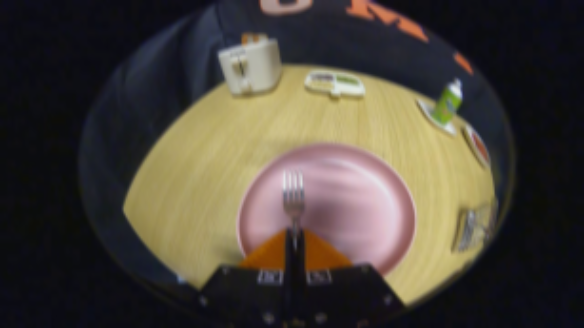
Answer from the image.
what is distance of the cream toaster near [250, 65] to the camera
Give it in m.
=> 0.232m
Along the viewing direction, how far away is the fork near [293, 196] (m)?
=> 0.174m
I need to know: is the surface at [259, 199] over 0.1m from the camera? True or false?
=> true
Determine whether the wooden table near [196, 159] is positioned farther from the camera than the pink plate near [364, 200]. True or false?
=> true
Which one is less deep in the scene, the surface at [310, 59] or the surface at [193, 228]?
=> the surface at [193, 228]
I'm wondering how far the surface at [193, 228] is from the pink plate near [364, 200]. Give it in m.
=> 0.245m
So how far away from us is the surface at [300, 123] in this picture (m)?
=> 0.260m
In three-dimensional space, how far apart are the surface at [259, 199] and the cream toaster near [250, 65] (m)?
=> 0.305m
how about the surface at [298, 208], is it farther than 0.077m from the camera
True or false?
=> true
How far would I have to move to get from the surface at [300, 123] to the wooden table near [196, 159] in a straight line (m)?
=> 0.205m
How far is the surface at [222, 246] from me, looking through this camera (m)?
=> 0.154m
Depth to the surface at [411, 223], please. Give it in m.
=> 0.130m
